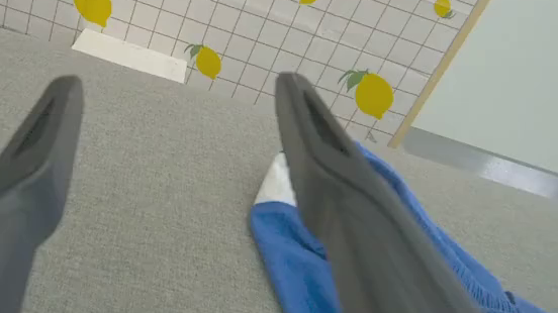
The distance from the camera to pixel column 24, row 23 is 87.5 cm.
The direct distance between pixel column 323, row 192 and pixel column 281, row 282 works out to 22.1 cm.
When pixel column 455, row 214 and pixel column 281, row 282 are compared by camera distance, the farther is pixel column 455, row 214.
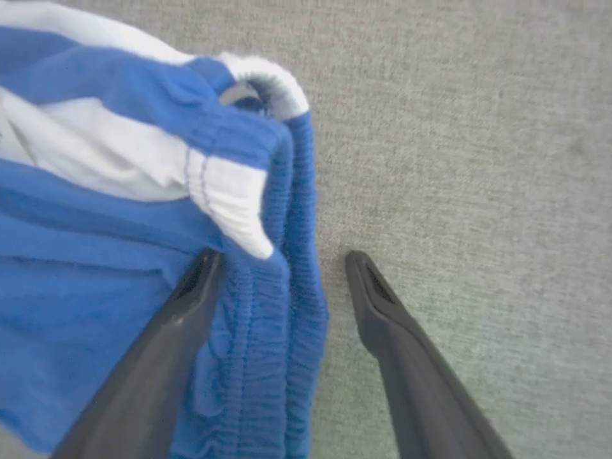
The distance from the camera to pixel column 21, row 306 is 9.5 cm.
The direct distance between pixel column 499, row 225 and pixel column 51, row 211 works out to 14.2 cm.
